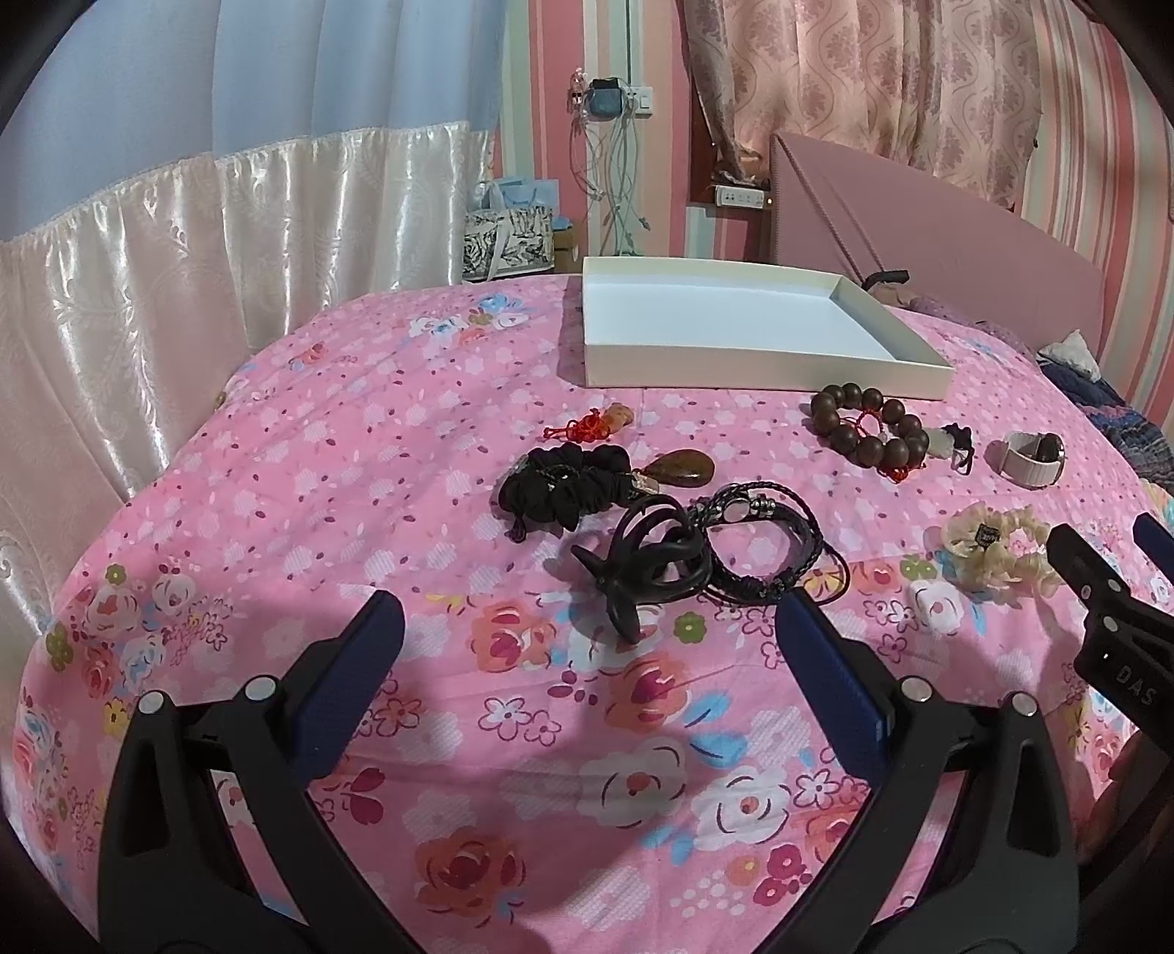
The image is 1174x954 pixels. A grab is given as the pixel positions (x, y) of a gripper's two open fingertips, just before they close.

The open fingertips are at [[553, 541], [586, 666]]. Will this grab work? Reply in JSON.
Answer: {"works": false, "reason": "slips"}

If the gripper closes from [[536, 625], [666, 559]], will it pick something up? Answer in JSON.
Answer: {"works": false, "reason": "finger_hits_object"}

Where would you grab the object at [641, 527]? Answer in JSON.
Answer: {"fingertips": [[602, 524], [685, 636]]}

